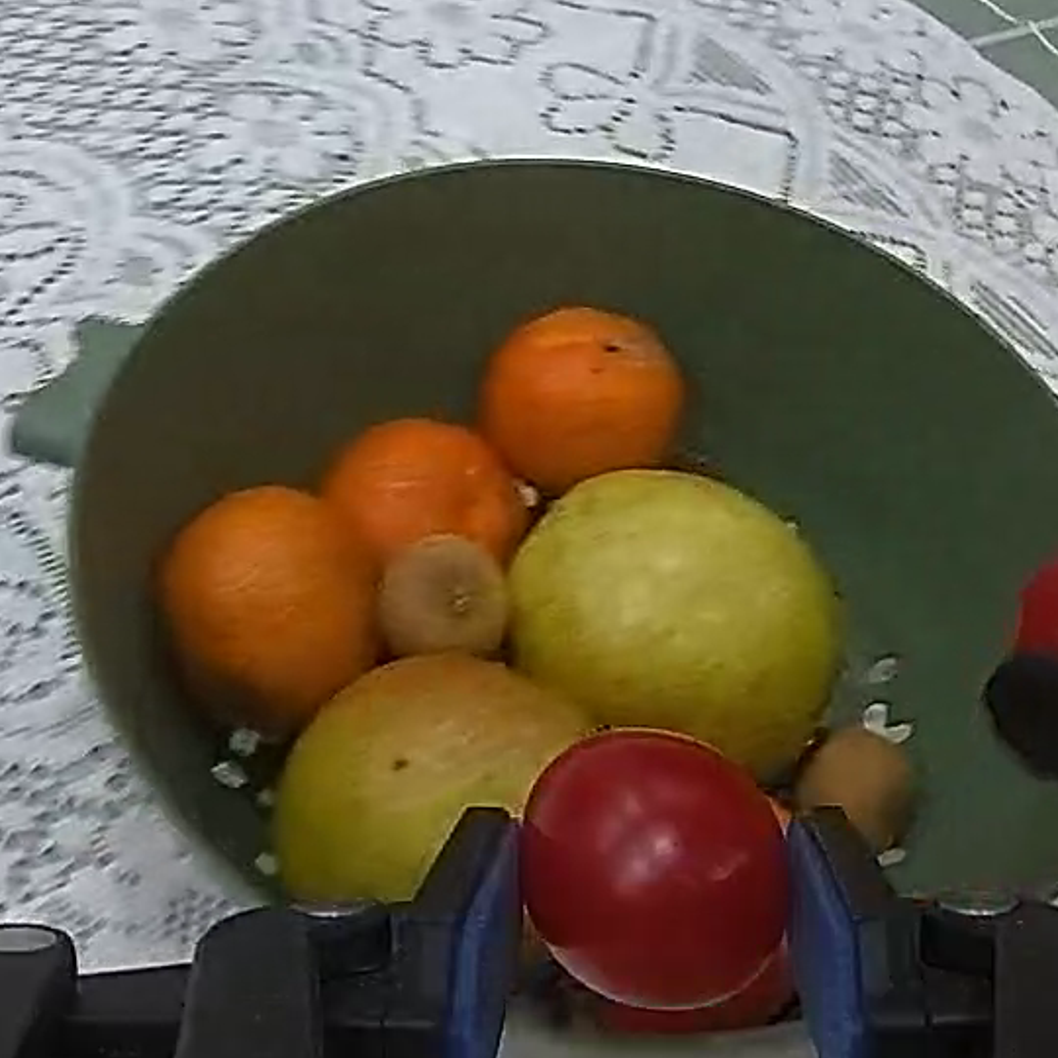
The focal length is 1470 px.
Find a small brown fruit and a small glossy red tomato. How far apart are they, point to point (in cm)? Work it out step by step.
Small brown fruit: at (439, 590), depth ~ 28.1 cm
Small glossy red tomato: at (657, 882), depth ~ 14.3 cm
Difference across the image ~ 4.8 cm
Depth difference = 28.1 - 14.3 = 13.8 cm
Straight-line distance = sqrt(difference across the image**2 + depth difference**2) = sqrt(4.8**2 + 13.8**2) = 14.6 cm
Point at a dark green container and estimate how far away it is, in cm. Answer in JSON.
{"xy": [853, 396], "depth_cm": 33.5}
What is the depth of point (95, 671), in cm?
21.5
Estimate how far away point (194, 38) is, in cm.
46.3
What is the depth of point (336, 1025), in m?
0.100
